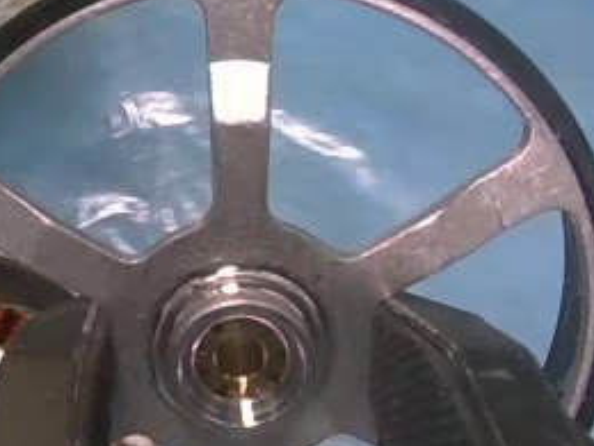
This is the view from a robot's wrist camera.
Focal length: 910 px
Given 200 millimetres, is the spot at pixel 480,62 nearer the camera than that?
Yes
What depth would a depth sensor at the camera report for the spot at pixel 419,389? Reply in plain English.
84 millimetres, roughly.
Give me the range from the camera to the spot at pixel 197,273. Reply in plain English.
It's about 97 millimetres away.
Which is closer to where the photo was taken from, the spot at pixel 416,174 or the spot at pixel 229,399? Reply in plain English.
That's the spot at pixel 229,399.
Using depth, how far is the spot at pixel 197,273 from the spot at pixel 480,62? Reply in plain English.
That's roughly 37 millimetres.
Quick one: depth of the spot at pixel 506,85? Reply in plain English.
It's 100 millimetres away.
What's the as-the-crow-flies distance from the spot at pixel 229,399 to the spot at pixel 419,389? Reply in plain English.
Somewhere around 25 millimetres.
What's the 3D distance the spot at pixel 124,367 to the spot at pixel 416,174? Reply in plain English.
Approximately 122 millimetres.
